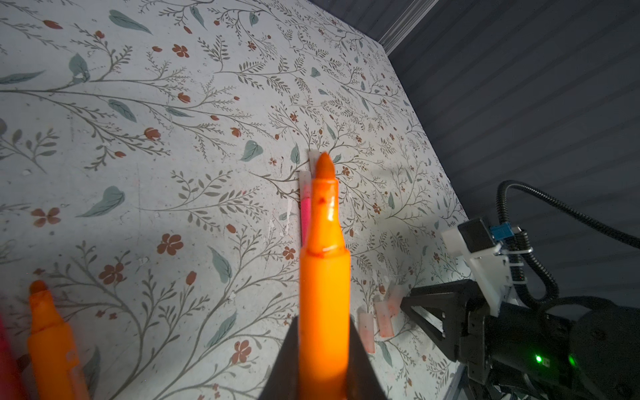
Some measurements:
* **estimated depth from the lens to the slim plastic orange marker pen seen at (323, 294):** 6 centimetres
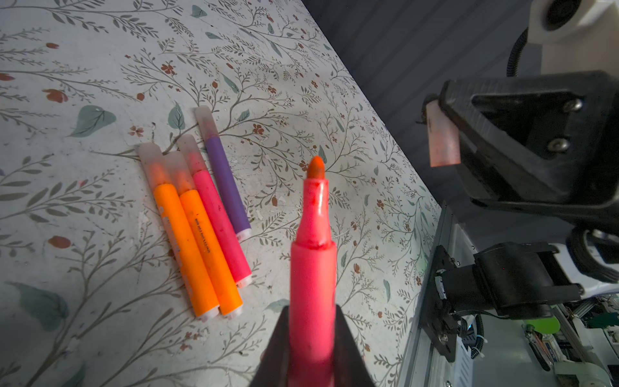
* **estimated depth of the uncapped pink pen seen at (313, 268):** 6 centimetres
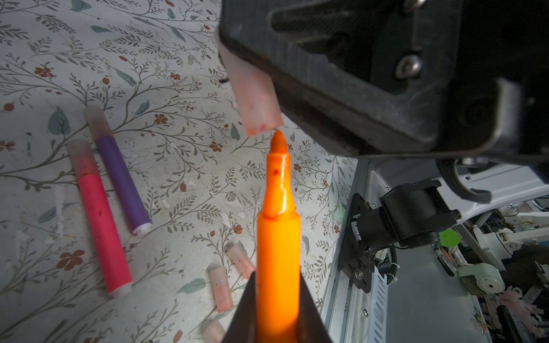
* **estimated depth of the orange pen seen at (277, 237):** 6 centimetres
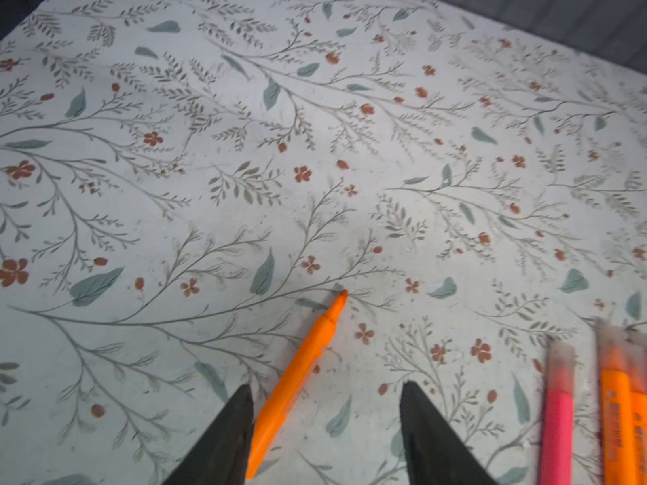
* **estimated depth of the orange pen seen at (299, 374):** 17 centimetres
